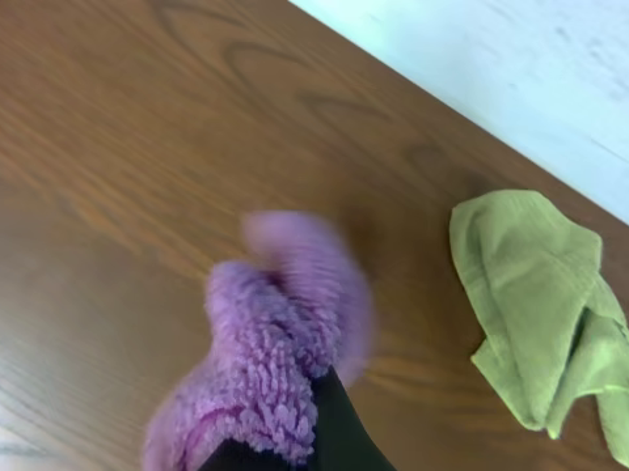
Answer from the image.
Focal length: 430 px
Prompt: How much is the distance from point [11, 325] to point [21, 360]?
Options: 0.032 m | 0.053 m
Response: 0.032 m

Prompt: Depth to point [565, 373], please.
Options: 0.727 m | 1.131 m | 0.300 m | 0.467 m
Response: 0.467 m

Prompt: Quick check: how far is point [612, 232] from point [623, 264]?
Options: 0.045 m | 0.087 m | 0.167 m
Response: 0.045 m

